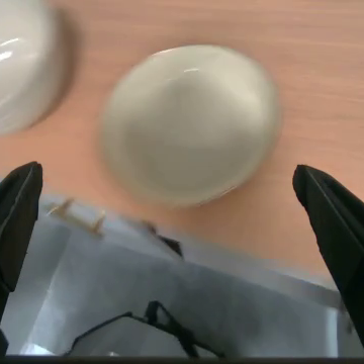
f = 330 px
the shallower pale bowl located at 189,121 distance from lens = 0.310 m
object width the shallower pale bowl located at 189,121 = 0.166 m
